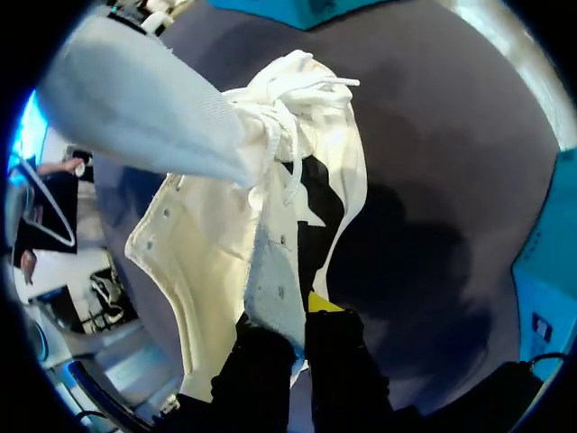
Tell me the distance from the camera to point (394, 88). (Unit: cm)
14.4cm
Give an estimate of the distance between point (394, 88) and point (414, 189). (Unit: cm)
11.0cm
I'd like to know the distance between point (378, 189) and point (418, 170). (Unit: cm)
4.6cm
If you stretched a string from point (389, 168) straight to point (417, 291), how long would it be, in cm?
12.6cm
